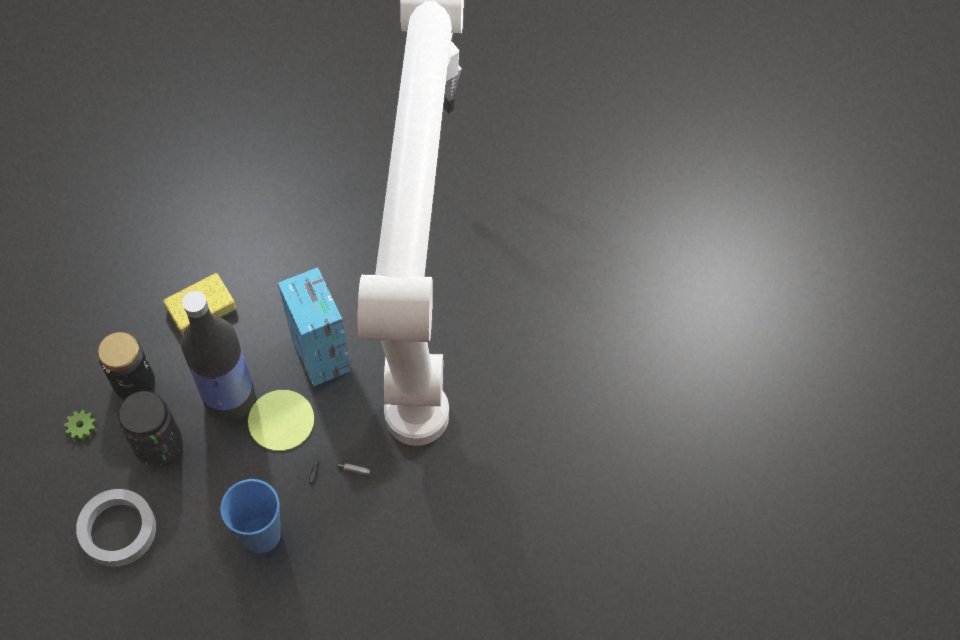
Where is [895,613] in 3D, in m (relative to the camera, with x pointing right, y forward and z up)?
(0.569, 1.956, -0.402)

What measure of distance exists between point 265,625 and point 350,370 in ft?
1.296

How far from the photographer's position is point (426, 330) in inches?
61.07

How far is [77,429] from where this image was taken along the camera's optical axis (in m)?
2.060

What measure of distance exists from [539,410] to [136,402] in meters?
0.574

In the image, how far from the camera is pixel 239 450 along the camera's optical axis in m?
2.061

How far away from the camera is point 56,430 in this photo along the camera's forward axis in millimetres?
2074

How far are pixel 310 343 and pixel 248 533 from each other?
0.914 ft

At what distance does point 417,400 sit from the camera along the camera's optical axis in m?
1.950

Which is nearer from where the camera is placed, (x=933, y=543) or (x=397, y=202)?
(x=397, y=202)

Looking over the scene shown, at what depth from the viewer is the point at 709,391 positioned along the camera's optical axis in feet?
6.914

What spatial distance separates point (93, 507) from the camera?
78.56 inches

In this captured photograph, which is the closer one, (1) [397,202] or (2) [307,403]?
(1) [397,202]

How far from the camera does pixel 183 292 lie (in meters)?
2.144

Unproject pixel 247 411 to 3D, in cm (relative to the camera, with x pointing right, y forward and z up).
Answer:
(-33.9, 208.4, -13.3)

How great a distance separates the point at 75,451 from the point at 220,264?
0.360 m

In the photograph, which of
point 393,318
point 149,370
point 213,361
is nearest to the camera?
point 393,318

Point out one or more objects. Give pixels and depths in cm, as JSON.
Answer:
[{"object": "coaster", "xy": [281, 420], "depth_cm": 207.9}, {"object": "bottle", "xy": [216, 361], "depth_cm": 191.4}]
